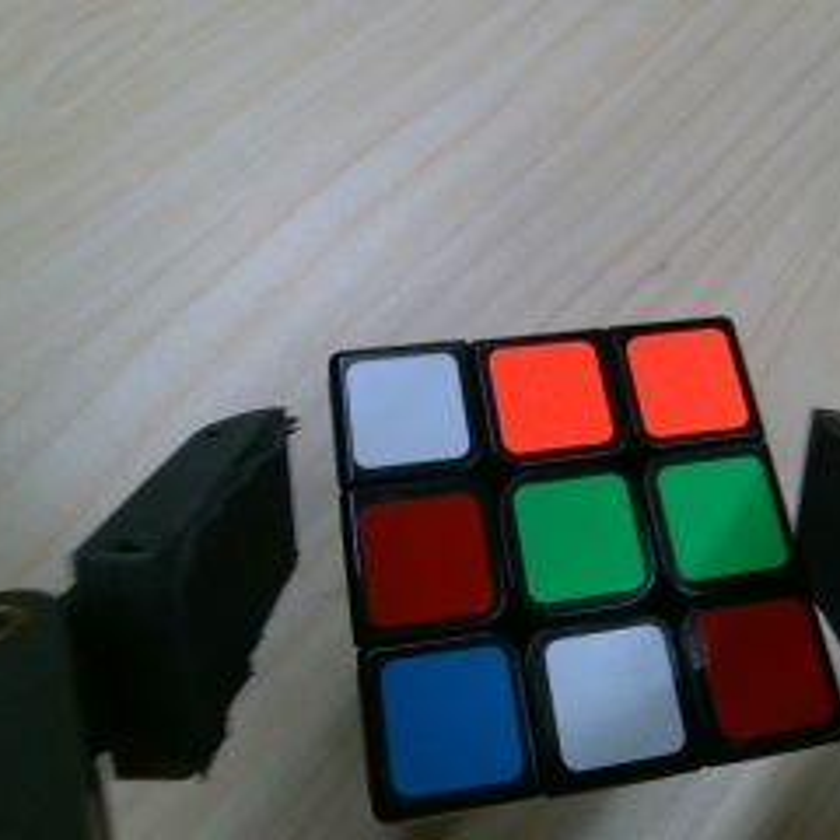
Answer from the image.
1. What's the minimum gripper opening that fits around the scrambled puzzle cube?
Around 5.5cm
